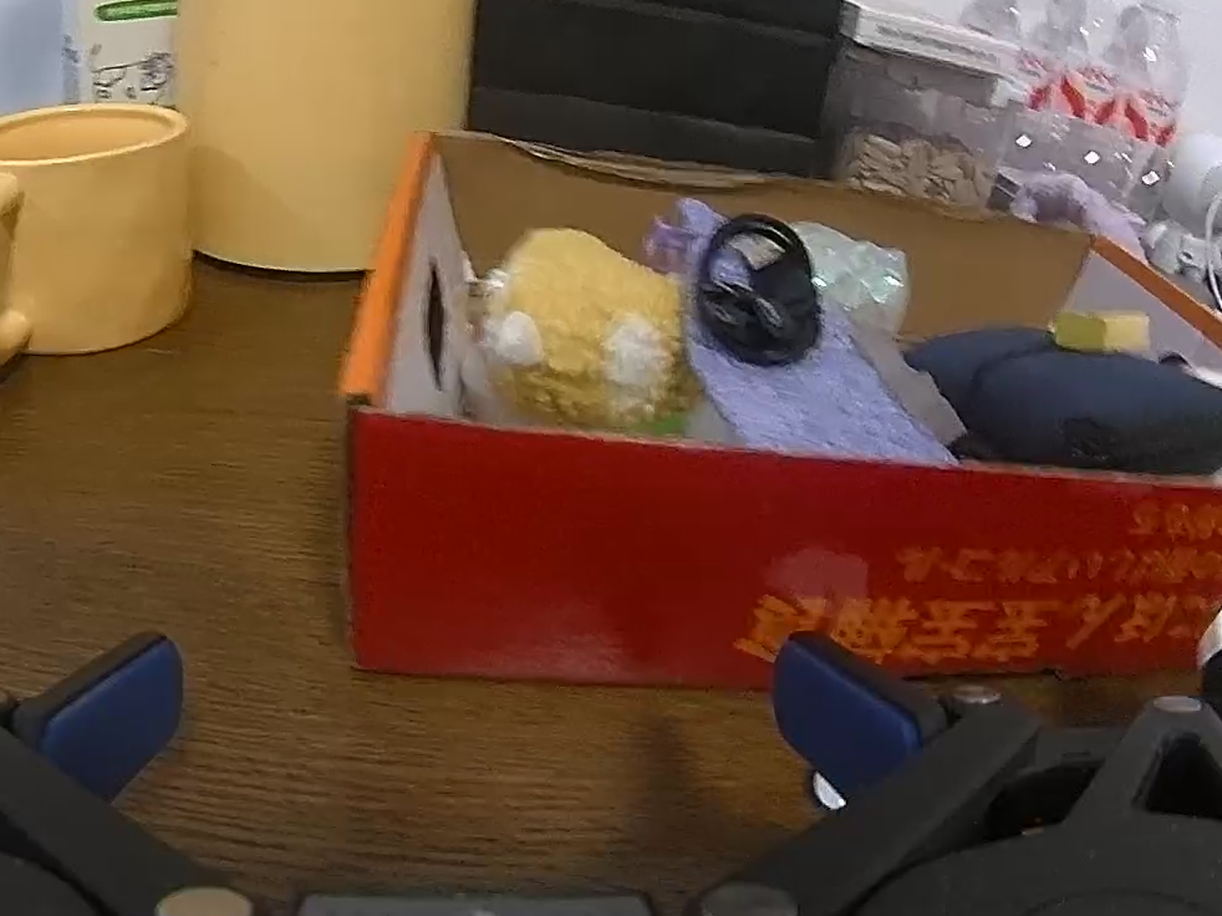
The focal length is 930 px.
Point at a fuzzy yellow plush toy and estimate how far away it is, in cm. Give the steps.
Position in the image: (585, 341)
Edge pixels: (483, 319), (682, 338)
Size in the image = √((682 − 483)² + (338 − 319)²) = 200 px
Real size ≈ 5.5 cm
Distance from the camera = focal length × real size / size in the image = 930 × 5.5 / 200 = 25.6 cm
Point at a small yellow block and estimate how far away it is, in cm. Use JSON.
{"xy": [1077, 330], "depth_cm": 24.7}
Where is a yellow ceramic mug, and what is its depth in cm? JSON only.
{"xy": [60, 245], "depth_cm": 30.2}
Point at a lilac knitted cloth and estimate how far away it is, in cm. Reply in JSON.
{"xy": [828, 403], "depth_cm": 22.6}
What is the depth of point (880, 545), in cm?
18.1
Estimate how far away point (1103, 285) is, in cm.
36.6
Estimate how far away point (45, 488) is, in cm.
25.5
